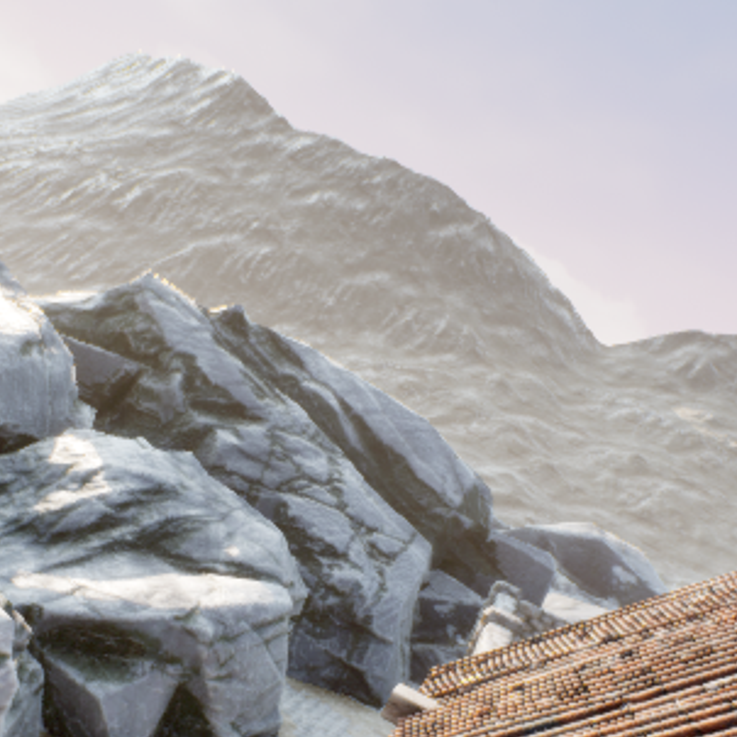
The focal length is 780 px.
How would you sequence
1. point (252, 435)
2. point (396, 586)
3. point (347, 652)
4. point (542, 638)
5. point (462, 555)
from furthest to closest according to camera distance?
point (462, 555) → point (252, 435) → point (396, 586) → point (347, 652) → point (542, 638)

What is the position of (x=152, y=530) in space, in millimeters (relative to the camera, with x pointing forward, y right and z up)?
(12427, -3618, -2739)

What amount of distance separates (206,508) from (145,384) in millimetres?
6513

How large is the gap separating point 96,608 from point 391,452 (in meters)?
13.7

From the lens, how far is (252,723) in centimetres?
1084

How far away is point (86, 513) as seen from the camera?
1173 cm

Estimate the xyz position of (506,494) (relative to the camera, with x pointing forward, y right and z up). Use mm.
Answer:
(54666, 9283, -9059)

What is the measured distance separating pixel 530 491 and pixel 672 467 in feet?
86.4

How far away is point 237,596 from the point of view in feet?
37.4

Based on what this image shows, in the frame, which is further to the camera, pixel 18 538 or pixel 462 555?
pixel 462 555

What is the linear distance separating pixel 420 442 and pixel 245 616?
13556 mm

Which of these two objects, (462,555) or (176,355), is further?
(462,555)

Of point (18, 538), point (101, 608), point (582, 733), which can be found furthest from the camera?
point (18, 538)

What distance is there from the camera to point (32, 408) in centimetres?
1337

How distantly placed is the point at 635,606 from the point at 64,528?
804 centimetres

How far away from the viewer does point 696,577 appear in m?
57.7

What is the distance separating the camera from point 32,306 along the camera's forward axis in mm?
15236

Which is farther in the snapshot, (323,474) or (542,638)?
(323,474)

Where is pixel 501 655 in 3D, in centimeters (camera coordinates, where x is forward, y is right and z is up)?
(825, 141, -312)

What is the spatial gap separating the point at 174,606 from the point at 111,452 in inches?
187

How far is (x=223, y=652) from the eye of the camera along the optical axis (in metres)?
10.3

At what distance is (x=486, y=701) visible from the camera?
5.99 metres

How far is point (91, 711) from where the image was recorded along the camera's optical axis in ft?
29.1
